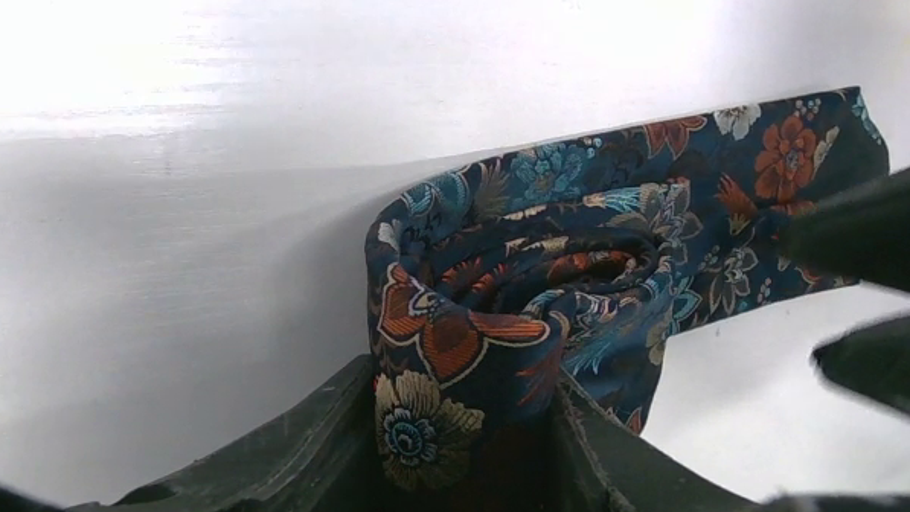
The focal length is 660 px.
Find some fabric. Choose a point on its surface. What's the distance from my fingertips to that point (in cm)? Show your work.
Where the fingertips would meet: at (462, 369), depth ~ 14.9 cm
Fabric: at (584, 246), depth ~ 18.1 cm
Forward = object depth - fingertip depth = 18.1 - 14.9 = 3.2 cm
Right of the fingertips ~ 3.2 cm
Down from the fingertips ~ -3.0 cm
Total distance = sqrt(forward**2 + right**2 + down**2) = sqrt(3.2**2 + 3.2**2 + (-3.0)**2) = 5.4 cm
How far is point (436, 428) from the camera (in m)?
0.11
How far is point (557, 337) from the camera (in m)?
0.12
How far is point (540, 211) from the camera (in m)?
0.18
